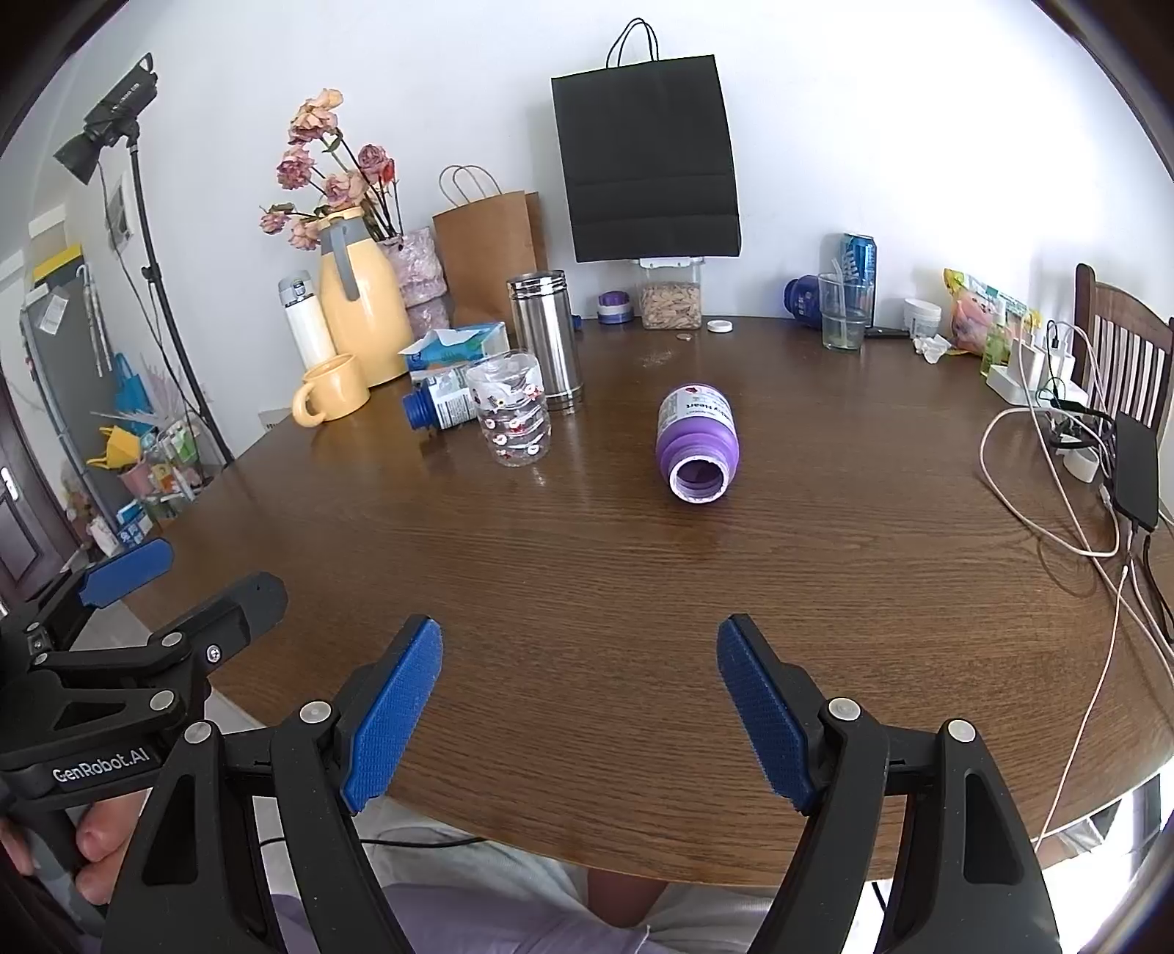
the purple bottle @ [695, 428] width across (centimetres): 5.9
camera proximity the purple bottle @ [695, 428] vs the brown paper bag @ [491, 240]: purple bottle
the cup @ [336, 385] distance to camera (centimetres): 58.3
